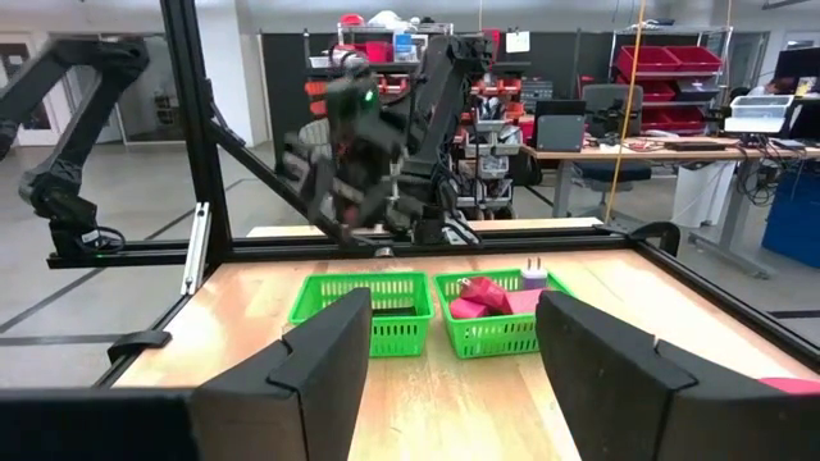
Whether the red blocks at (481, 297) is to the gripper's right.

yes

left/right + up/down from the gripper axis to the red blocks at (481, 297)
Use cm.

right 6.9 / down 18.4

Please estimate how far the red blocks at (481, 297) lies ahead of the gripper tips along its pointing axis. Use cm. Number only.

32.9

